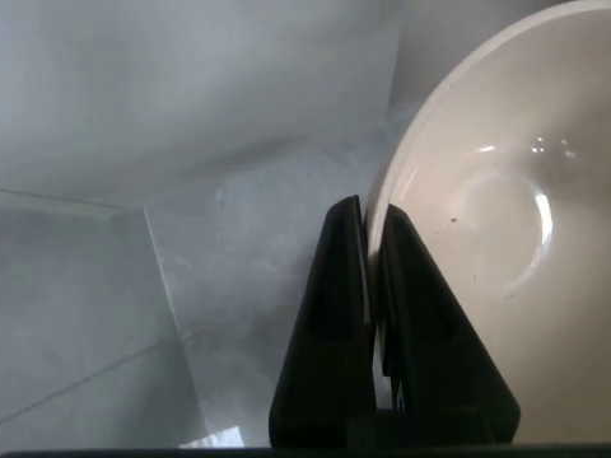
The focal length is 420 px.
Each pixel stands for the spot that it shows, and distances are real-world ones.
The direct distance between the spot at pixel column 579, row 71 and the spot at pixel column 469, row 297 works out to 0.096 metres.
The direct distance between the spot at pixel column 598, row 136 and the spot at pixel column 233, row 361 works out to 0.664 metres.
The direct distance between the spot at pixel column 274, row 178 and the spot at pixel column 168, row 26 works out to 0.479 metres.
